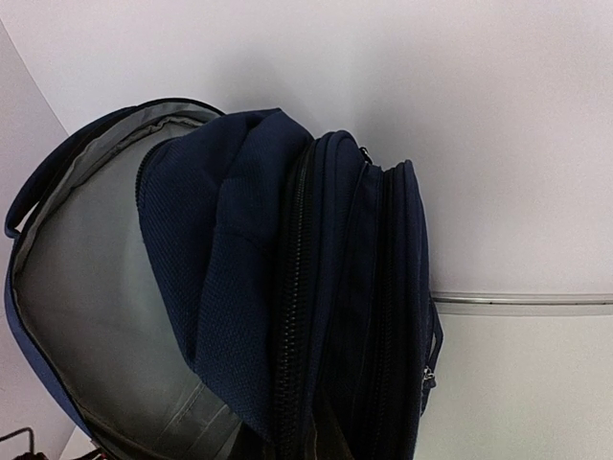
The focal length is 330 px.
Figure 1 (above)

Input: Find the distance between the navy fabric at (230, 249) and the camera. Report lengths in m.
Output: 0.087
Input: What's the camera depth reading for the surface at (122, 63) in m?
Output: 0.385
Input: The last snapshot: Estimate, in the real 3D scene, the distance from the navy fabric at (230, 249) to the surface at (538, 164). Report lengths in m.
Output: 0.350
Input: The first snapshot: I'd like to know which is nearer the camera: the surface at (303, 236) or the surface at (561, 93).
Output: surface at (303, 236)
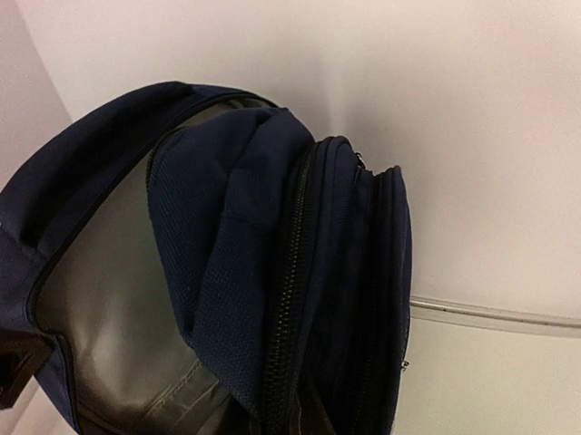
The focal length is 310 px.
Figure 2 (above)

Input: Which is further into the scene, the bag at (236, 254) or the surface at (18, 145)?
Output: surface at (18, 145)
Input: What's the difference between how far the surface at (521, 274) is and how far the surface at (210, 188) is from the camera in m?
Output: 0.258
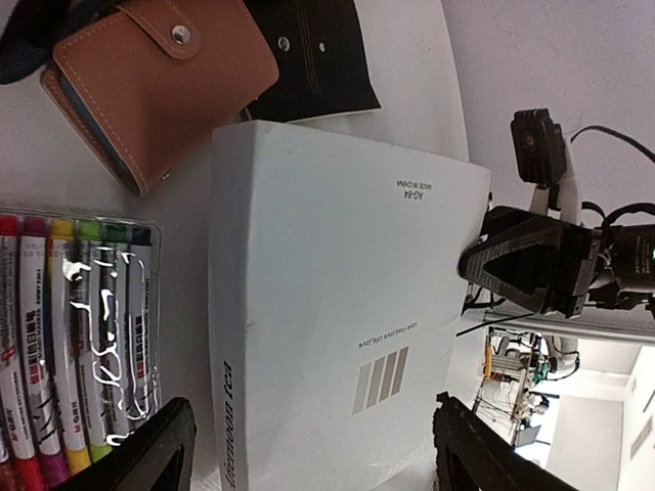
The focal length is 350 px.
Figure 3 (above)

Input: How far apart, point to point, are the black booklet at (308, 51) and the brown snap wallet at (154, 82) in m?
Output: 0.136
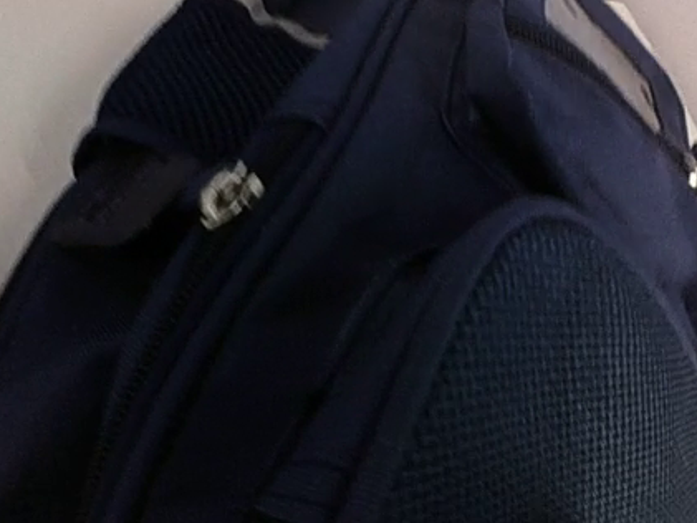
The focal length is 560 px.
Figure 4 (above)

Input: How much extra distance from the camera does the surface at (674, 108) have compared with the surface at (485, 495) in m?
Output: 0.155
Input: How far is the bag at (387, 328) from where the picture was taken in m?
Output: 0.085
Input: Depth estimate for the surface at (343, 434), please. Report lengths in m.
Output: 0.075
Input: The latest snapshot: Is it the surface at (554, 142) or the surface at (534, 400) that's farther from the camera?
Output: surface at (554, 142)
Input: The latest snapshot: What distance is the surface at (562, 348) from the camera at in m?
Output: 0.094
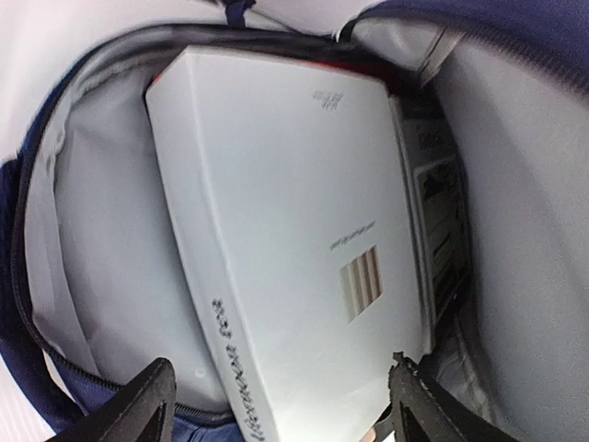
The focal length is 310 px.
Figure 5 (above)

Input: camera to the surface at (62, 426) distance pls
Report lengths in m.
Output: 0.108
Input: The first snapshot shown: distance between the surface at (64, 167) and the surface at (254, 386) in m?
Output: 0.205
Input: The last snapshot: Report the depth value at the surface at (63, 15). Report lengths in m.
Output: 0.134
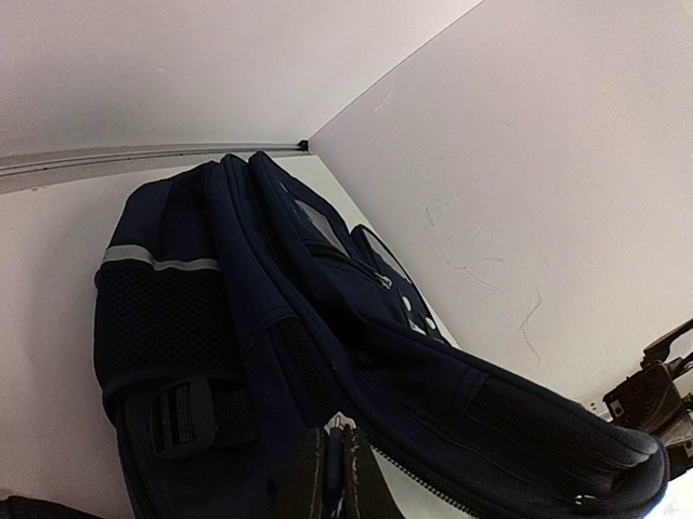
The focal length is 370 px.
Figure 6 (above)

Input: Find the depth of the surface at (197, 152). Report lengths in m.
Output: 0.452
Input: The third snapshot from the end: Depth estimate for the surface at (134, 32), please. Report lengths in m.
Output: 0.238
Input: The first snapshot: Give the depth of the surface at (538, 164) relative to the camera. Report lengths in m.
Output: 0.288
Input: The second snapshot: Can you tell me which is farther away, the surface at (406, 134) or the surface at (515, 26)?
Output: surface at (406, 134)
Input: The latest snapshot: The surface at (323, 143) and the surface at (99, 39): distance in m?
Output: 0.632
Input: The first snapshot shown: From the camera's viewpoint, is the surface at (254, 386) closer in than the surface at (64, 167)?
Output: yes
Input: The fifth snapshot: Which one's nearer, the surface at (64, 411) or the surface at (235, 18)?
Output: surface at (64, 411)
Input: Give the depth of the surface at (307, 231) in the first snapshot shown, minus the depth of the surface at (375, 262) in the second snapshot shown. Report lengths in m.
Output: -0.023
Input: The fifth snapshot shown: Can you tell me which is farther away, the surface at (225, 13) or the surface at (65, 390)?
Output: surface at (225, 13)
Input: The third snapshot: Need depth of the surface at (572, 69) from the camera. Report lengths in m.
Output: 0.431
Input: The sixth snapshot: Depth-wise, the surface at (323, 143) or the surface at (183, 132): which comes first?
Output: surface at (183, 132)
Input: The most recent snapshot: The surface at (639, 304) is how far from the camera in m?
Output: 0.672
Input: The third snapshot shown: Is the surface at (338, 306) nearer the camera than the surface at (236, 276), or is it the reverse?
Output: surface at (236, 276)
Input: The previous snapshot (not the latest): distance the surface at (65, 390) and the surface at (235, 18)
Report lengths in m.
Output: 0.298
